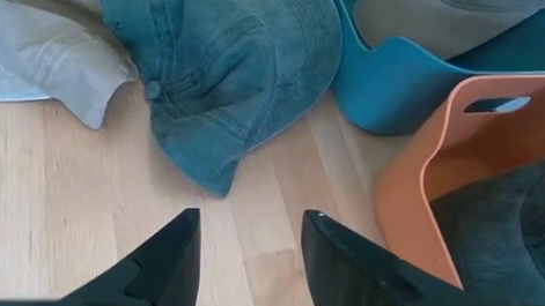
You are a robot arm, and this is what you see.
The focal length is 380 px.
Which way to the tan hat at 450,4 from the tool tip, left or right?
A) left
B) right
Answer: B)
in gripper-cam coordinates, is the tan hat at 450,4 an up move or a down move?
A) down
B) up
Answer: B)
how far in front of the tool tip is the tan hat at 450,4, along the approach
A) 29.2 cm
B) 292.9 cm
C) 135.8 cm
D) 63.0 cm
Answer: A)
